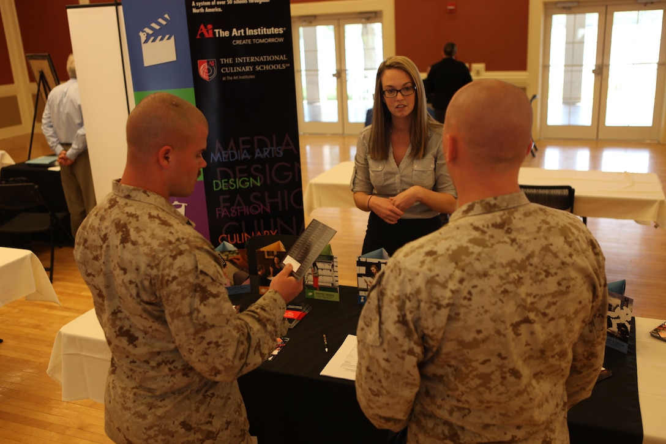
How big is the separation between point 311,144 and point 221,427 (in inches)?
362

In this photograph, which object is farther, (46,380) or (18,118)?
(18,118)

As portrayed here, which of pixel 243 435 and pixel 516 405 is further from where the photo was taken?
pixel 243 435

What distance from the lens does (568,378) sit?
1.37 m

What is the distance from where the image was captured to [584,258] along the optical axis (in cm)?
114

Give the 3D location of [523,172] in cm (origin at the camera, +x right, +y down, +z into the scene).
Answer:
(157, -41, 461)

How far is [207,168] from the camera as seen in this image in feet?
9.65

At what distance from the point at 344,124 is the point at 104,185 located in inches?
329

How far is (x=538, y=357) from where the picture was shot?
44.8 inches

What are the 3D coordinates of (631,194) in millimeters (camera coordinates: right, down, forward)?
(2063, -190, 3861)

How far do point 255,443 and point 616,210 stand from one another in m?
3.13

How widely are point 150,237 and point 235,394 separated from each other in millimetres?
567

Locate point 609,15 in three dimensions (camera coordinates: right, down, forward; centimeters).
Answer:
(448, -334, 902)

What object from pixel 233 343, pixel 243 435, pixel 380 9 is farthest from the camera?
pixel 380 9

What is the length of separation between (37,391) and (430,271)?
3064 millimetres

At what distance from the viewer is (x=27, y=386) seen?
10.9 ft

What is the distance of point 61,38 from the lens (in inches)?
484

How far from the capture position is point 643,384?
1721mm

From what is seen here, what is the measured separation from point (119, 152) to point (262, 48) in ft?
3.97

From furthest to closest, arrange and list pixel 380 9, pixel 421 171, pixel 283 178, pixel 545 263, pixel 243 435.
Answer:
pixel 380 9
pixel 283 178
pixel 421 171
pixel 243 435
pixel 545 263

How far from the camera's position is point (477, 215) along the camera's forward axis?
3.62ft

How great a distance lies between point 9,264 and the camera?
3.11m
